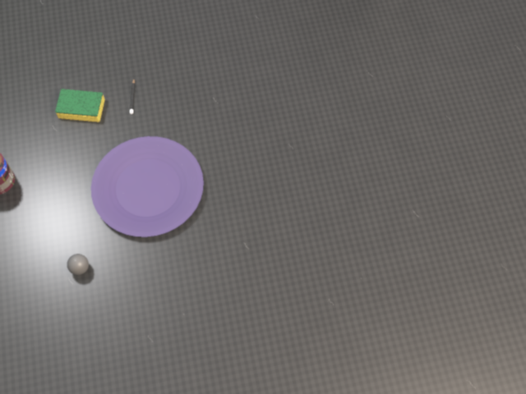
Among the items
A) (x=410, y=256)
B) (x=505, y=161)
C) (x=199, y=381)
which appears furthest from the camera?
(x=505, y=161)

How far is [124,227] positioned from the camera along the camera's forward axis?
152.0 cm

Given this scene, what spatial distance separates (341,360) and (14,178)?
2.580 ft

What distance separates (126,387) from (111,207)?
1.238 ft

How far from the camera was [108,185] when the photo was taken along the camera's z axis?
5.142 feet

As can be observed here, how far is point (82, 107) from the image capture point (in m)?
1.63

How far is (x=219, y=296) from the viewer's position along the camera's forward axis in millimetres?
1472

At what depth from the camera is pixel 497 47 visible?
1741mm

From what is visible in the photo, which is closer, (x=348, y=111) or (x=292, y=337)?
(x=292, y=337)

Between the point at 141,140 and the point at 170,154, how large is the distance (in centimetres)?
7.2

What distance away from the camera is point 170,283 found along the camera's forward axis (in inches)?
58.39

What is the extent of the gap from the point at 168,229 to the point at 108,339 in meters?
0.25

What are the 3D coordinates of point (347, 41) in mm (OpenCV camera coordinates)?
(200, -370, 1746)

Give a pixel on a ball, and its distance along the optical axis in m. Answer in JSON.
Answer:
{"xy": [77, 264], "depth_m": 1.456}

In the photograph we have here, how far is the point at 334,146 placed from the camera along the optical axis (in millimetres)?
1622

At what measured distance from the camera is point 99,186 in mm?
1561

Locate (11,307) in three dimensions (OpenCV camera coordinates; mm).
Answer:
(-501, 220, 1460)

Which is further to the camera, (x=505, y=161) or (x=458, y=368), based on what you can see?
(x=505, y=161)
